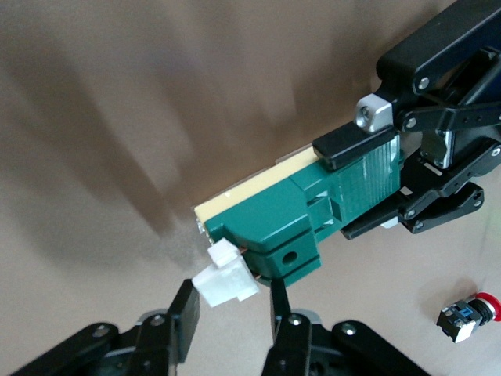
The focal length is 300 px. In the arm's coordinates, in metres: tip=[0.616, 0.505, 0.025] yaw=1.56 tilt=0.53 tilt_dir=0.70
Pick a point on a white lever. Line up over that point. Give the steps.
White lever: pixel (227, 282)
Going straight down, the gripper lands at: (214, 258)
Offset right in the image ≈ -0.004 m
Offset up in the image ≈ 0.022 m, ignoring height (the point only appears below the landing spot because of the viewpoint)
Image right, in the arm's axes = (cos(yaw), sin(yaw)) = (cos(1.56), sin(1.56)) = (0.011, 1.000)
Image up, in the arm's axes = (-sin(yaw), cos(yaw)) = (-1.000, 0.011)
Move = offset right × image right + offset up × image up = -0.004 × (0.011, 1.000) + 0.022 × (-1.000, 0.011) = (-0.022, -0.004) m
New position = tip + move = (0.616, 0.505) + (-0.022, -0.004) = (0.594, 0.501) m
Distance to move = √((-0.022)² + (-0.004)²) = 0.022 m
Lined up before moving (within 0.02 m)? 0.022 ≥ 0.02, so no
